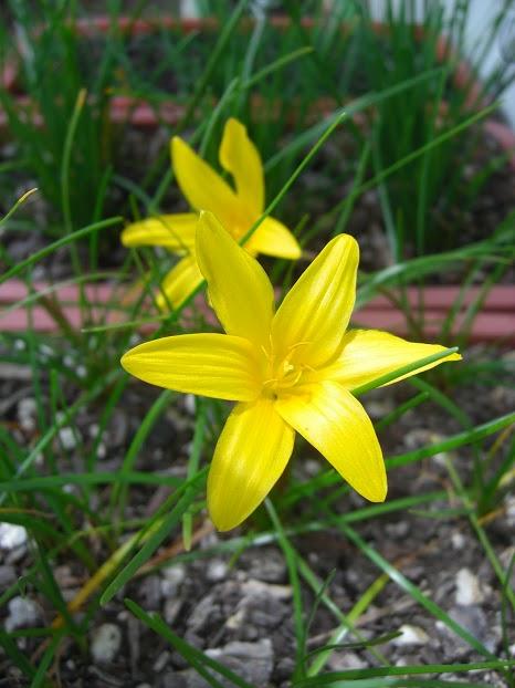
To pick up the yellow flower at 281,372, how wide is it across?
Roughly 5.1 centimetres
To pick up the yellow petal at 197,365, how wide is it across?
Roughly 0.9 centimetres
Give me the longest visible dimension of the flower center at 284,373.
Roughly 1.1 centimetres
